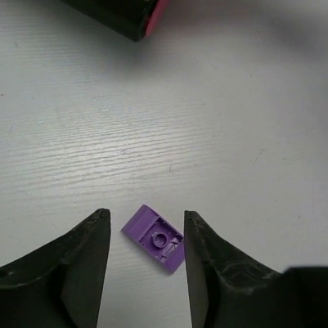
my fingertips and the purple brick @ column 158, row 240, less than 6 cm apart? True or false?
False.
